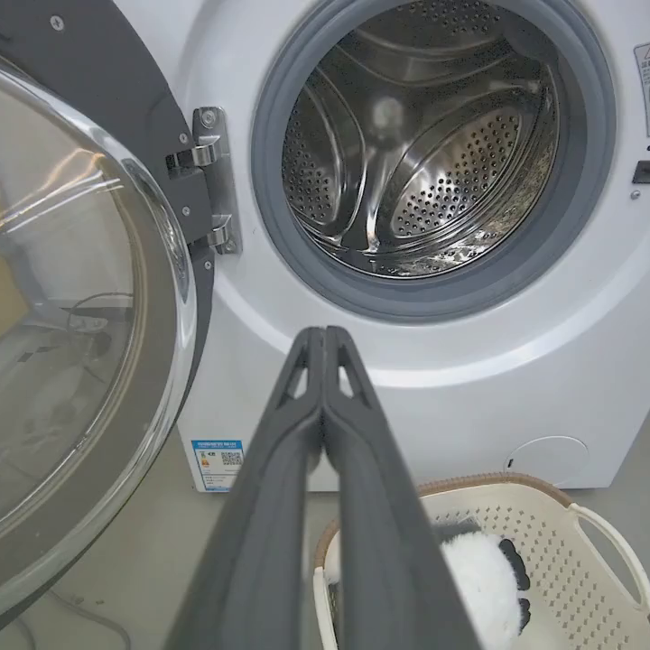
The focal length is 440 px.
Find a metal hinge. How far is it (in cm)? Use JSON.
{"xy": [206, 156], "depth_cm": 38.1}
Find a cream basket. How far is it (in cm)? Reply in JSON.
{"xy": [587, 617], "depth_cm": 44.9}
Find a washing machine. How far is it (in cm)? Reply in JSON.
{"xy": [499, 255], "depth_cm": 48.2}
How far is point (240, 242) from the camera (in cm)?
45.4
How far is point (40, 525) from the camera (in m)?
0.286
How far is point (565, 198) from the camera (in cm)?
43.3
